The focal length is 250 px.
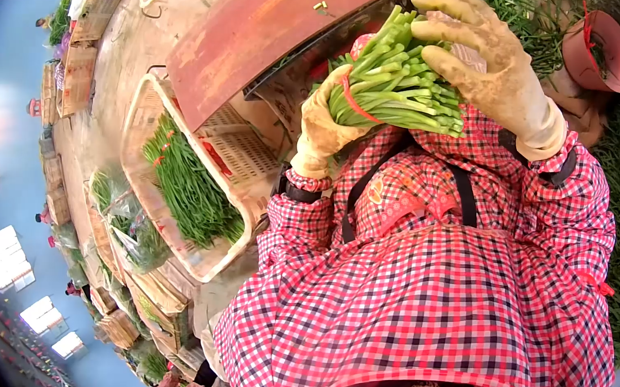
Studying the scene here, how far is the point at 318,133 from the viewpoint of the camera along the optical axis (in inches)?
14.23

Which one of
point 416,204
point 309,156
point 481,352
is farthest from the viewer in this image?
point 309,156

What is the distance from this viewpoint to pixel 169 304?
1225 mm

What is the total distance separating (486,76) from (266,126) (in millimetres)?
865

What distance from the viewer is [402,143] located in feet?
1.39

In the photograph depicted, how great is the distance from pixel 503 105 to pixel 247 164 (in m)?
0.75

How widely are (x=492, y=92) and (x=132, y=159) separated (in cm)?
120.5

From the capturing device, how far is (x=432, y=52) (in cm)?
16.5

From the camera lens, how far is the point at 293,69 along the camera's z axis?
761mm

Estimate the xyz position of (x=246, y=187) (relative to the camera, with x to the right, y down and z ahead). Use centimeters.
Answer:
(-18.5, -1.6, 71.5)

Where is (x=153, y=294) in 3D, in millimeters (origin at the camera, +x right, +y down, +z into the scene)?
(-945, 611, 1214)

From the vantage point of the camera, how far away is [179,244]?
91.1 cm

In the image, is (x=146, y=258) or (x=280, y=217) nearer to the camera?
(x=280, y=217)

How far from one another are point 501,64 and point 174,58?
78.8 cm

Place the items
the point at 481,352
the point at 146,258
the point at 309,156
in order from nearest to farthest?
the point at 481,352 < the point at 309,156 < the point at 146,258

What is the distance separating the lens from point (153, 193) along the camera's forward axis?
0.94m

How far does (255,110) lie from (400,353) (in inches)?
37.91

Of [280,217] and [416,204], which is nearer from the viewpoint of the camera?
[416,204]

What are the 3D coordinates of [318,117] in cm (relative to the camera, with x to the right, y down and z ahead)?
(1.0, -10.7, 34.6)

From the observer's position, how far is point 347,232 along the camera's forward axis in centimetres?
40.4

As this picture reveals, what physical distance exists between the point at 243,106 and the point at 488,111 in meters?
0.96

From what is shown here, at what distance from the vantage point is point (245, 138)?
0.90 metres
